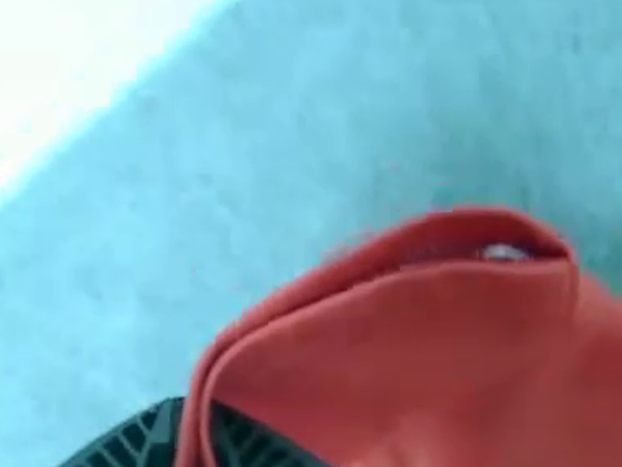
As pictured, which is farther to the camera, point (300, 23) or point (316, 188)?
point (300, 23)

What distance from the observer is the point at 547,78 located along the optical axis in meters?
0.344

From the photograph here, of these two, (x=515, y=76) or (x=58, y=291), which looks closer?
(x=515, y=76)

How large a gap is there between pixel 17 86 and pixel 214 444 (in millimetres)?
335

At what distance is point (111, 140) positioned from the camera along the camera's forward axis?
0.412 meters

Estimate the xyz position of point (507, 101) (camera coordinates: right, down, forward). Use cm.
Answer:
(8.6, -5.8, 34.6)

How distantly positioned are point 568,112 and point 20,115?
281 mm

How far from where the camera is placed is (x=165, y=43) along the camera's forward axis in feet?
1.365

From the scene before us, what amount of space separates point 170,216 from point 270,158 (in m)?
0.060

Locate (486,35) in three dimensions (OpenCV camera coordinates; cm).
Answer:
(7.9, -9.0, 35.9)

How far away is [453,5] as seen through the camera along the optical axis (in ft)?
1.213

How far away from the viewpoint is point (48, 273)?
39.6 centimetres

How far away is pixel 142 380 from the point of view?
0.354m

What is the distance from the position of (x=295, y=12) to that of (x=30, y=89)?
0.148 metres

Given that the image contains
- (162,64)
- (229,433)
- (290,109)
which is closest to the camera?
(229,433)

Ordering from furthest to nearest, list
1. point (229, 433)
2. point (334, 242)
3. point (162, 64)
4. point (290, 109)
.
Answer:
1. point (162, 64)
2. point (290, 109)
3. point (334, 242)
4. point (229, 433)

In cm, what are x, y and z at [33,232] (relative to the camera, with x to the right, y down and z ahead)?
(-15.6, -0.1, 40.9)

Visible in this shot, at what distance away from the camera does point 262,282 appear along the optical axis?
352mm

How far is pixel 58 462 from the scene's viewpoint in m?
0.354

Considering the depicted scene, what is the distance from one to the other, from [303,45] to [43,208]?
17.0cm

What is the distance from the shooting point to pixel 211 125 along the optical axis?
0.393m

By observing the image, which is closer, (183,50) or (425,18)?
(425,18)

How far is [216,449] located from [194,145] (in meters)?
0.292
